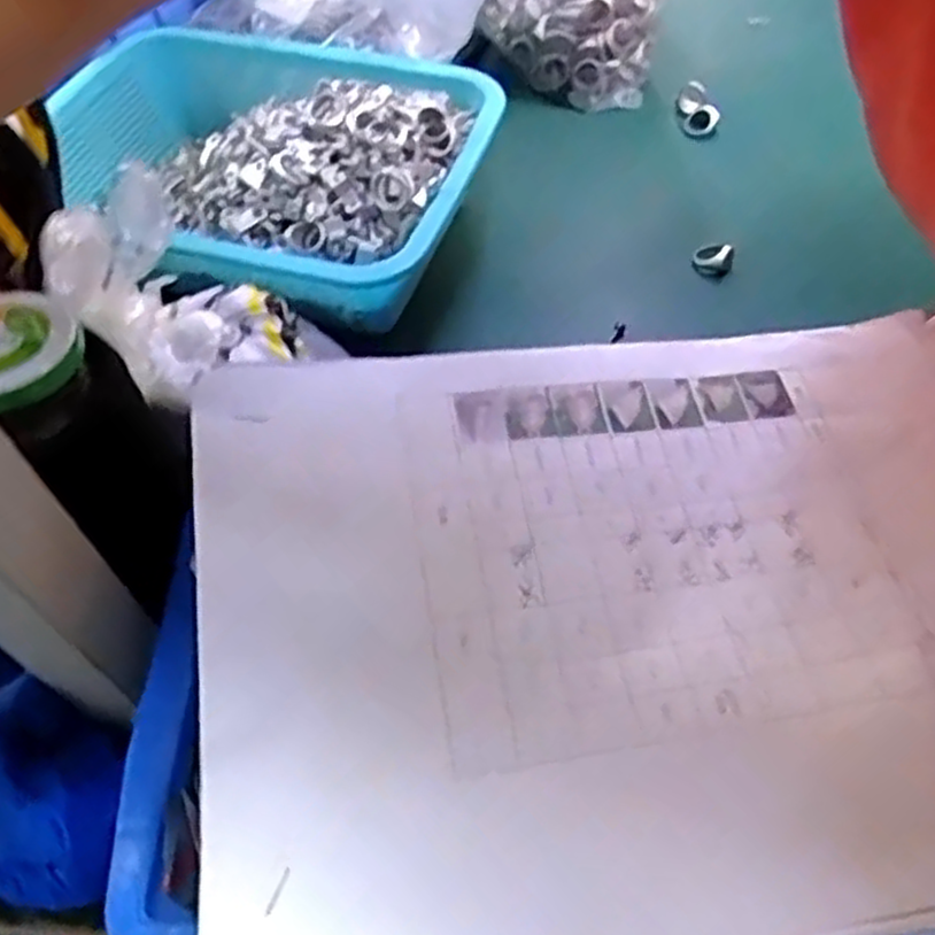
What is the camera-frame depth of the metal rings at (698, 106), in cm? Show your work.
Opposite edges: (696, 80), (696, 139)
Actual span across the line of sight ≈ 4.1 cm
Span in pixels = 139 − 80 = 59 px
Focal length ≈ 850 px
Distance from the camera = focal length × actual span / span in pixels = 850 × 4.1 / 59 = 59.1 cm
